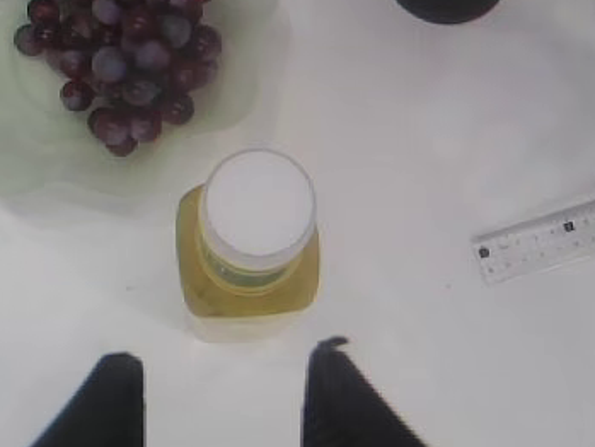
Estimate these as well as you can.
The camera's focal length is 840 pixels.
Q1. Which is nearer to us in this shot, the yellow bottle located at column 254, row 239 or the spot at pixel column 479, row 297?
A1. The yellow bottle located at column 254, row 239

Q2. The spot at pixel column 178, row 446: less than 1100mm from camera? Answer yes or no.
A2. Yes

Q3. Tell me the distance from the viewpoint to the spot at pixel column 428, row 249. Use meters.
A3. 0.50m

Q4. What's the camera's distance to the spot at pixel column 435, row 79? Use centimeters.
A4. 52cm

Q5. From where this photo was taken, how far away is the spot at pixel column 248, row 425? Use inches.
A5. 18in

